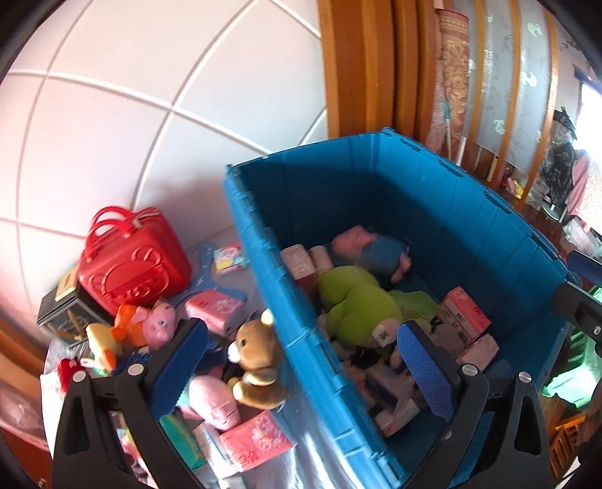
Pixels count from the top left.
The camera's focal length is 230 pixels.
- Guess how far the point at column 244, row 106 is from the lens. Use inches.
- 21 in
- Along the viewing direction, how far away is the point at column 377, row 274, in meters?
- 0.52 m
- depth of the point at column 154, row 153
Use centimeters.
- 48 cm
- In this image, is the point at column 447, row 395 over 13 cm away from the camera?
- no
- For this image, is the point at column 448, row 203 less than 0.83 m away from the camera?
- yes
